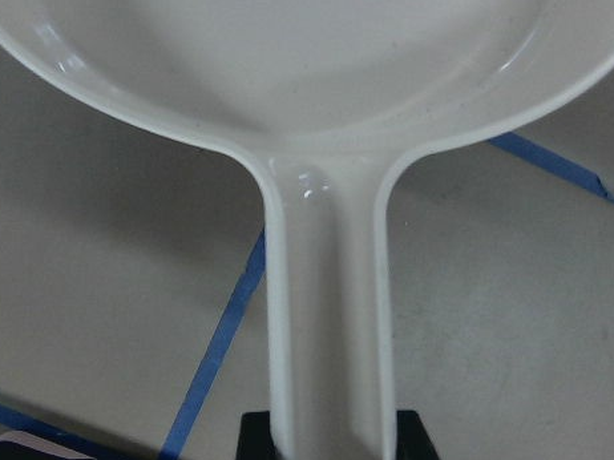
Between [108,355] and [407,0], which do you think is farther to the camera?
[108,355]

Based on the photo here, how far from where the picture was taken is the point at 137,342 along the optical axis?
1.036 feet

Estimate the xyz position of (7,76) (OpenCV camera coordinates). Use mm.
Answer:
(-146, -75, 294)

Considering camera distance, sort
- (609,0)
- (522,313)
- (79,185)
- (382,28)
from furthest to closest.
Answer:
(522,313)
(79,185)
(382,28)
(609,0)

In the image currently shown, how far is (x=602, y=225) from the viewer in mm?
333

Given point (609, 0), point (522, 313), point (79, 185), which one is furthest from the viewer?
point (522, 313)

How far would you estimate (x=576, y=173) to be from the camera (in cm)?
32.8

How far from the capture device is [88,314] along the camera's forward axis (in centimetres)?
31.2

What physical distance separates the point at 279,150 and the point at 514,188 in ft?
0.649

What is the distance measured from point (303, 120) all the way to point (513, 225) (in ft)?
0.531

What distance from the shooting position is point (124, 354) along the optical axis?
1.036 ft

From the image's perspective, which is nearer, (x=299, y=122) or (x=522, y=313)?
(x=299, y=122)

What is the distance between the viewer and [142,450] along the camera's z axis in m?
0.322

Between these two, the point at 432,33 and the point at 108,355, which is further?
the point at 108,355

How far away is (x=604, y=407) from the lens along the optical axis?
345 millimetres

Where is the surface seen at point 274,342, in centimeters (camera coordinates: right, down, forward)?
(-0.8, 2.7, 15.0)

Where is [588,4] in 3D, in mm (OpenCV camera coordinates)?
(87, -70, 195)

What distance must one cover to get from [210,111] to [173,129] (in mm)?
38

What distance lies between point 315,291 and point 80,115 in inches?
7.80

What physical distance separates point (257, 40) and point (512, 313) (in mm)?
206

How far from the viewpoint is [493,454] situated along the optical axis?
0.342 meters

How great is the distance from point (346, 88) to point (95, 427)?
222 millimetres

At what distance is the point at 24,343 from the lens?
31.0 cm
